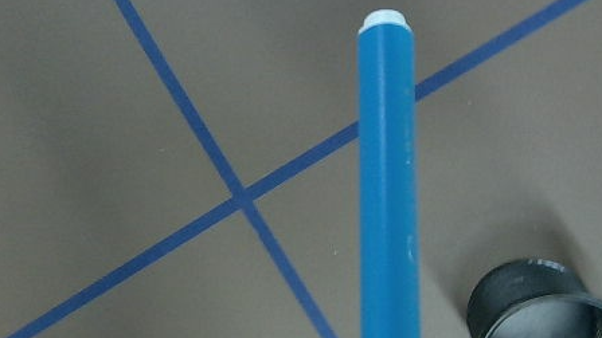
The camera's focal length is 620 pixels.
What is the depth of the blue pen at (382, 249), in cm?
15.8
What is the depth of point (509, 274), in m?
0.397
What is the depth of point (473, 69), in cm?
41.2
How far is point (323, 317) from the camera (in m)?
0.437
